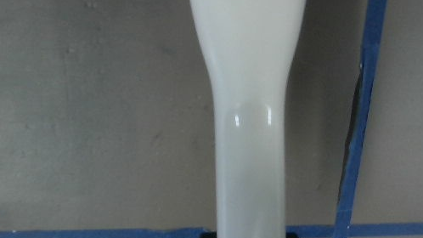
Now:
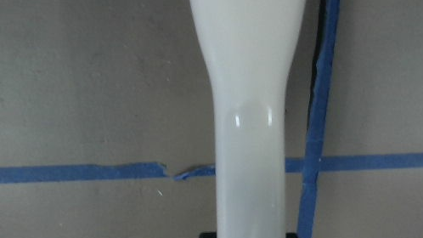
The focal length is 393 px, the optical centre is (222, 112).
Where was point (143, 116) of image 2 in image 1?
[191, 189]
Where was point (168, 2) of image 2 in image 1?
hidden
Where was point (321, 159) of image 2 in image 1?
[349, 226]
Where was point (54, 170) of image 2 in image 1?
[111, 233]
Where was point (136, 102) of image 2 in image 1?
[186, 177]
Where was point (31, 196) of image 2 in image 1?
out of view
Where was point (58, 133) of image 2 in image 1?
[116, 202]
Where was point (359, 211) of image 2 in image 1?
out of view
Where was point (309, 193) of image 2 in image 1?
out of view
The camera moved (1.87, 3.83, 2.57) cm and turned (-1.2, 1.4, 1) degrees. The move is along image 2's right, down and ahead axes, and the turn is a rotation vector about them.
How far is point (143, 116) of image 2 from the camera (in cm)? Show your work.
In image 1: (191, 189)
Lens distortion: small
With the camera's turn undone = (191, 189) rotated by (1.2, -1.4, -1) degrees = (183, 181)
Shift in y = 181 - 116 = 65 px
Pixels from centre = 181 - 112 = 69 px
Depth = (focal length * move down - pixels from centre * move ahead) / shift = (393 * 3.83 - 69 * 2.57) / 65 = (1505.19 - 177.33) / 65 = 1327.86 / 65 = 20.4 cm
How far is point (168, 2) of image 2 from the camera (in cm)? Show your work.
In image 1: hidden, so can't triangulate
Depth by eye ≈ 18.5 cm
